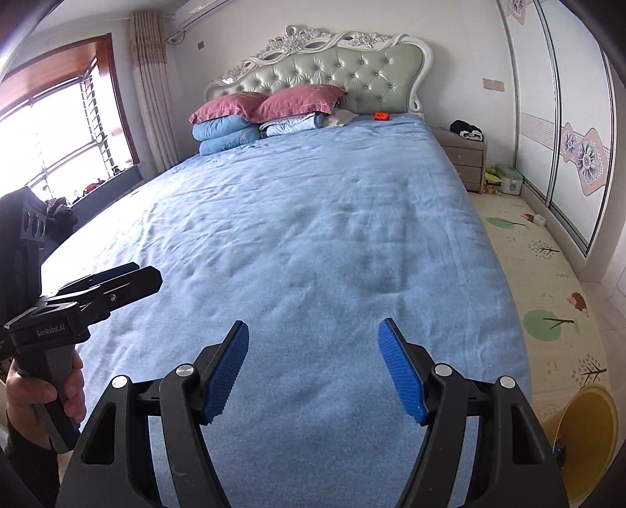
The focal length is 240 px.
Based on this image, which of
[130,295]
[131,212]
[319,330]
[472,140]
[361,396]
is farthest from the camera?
[472,140]

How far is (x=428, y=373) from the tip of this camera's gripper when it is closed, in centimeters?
6.9

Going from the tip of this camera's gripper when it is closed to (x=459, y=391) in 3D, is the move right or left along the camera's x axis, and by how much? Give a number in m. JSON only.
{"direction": "right", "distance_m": 0.047}

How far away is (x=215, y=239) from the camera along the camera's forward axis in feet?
1.245

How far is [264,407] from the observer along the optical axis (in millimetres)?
146

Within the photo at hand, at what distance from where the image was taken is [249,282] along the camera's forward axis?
0.885 ft

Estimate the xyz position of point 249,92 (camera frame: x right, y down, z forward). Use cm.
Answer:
(-51.6, -140.0, 156.0)

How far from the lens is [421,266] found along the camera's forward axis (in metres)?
0.247

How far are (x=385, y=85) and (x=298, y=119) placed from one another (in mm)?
747

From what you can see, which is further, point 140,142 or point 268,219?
point 140,142

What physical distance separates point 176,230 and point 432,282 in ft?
1.645

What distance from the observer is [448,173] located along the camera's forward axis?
0.471 metres

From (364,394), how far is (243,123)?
1.829m

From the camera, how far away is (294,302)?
23.0cm

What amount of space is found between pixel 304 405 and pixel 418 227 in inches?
10.57

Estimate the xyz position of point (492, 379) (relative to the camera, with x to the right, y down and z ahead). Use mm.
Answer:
(136, 88, 127)

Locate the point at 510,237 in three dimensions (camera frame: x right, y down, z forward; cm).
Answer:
(109.6, -14.0, 99.0)

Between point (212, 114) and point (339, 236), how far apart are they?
1.861m

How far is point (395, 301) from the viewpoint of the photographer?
8.43 inches

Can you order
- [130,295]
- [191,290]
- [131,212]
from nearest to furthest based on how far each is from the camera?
[130,295] → [191,290] → [131,212]

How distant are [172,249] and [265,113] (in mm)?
1495

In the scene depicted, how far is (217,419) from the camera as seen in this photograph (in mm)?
141

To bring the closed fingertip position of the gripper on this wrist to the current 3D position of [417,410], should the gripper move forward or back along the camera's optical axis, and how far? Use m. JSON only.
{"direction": "back", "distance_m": 0.065}

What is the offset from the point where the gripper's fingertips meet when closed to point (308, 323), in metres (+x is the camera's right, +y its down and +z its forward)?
(-0.004, 0.017, 0.078)

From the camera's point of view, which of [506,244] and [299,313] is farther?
[506,244]

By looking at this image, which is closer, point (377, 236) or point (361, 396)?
point (361, 396)

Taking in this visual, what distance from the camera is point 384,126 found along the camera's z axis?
1095 mm
